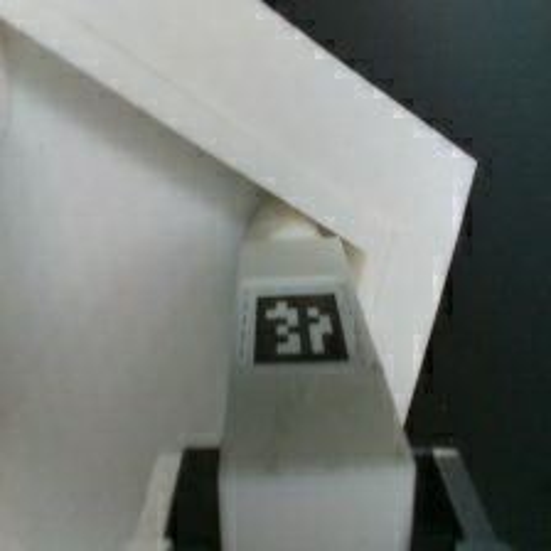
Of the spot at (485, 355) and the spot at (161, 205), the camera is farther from the spot at (485, 355).
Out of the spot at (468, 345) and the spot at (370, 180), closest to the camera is the spot at (370, 180).
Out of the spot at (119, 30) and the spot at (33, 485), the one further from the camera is the spot at (33, 485).
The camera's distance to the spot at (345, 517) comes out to 6.3cm.
